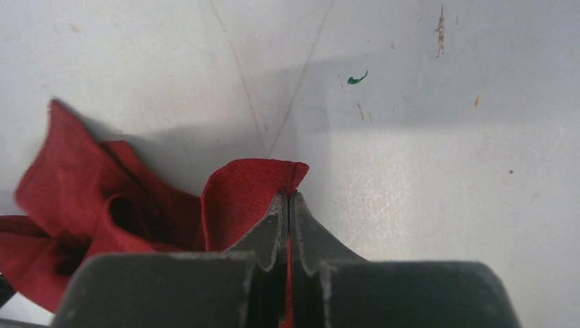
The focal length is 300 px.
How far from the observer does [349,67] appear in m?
0.165

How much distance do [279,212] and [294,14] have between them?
0.377 feet

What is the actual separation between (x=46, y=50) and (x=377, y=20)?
245mm

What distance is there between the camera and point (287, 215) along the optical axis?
11.2 centimetres

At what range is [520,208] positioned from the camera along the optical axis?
0.540 ft

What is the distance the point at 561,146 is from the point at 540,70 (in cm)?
4.1

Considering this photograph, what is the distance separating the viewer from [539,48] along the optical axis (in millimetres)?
137

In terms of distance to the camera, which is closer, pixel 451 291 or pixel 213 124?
pixel 451 291

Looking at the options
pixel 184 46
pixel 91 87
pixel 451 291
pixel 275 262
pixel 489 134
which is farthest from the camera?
pixel 91 87

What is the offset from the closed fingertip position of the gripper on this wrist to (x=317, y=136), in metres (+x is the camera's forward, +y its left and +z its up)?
(0.036, -0.017, 0.034)

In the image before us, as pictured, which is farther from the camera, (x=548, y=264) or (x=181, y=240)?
(x=181, y=240)

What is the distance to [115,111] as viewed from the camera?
22.6 centimetres

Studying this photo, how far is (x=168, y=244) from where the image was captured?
9.05 inches

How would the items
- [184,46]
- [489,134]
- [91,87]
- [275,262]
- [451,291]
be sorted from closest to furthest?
[451,291]
[275,262]
[489,134]
[184,46]
[91,87]

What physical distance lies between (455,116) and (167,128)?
0.623 feet

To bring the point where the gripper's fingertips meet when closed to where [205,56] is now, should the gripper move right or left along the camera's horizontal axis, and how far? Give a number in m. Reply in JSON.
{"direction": "left", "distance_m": 0.054}

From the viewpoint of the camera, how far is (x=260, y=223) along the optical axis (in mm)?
102

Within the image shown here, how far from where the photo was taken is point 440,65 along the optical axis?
0.497 feet

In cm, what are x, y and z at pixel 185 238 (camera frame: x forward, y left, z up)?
(23.3, 8.5, -5.9)

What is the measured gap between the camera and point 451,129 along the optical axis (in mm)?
161

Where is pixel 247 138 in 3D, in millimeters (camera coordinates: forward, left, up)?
(200, 31, 17)

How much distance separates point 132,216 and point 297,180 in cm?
14.2

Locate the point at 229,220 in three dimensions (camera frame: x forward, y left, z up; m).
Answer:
(0.160, 0.034, -0.030)

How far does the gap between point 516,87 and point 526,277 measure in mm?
116

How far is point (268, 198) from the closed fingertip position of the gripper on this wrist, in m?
0.011

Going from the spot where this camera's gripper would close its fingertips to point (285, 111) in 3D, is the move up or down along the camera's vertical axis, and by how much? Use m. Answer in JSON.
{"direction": "up", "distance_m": 0.050}

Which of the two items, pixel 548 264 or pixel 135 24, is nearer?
pixel 548 264
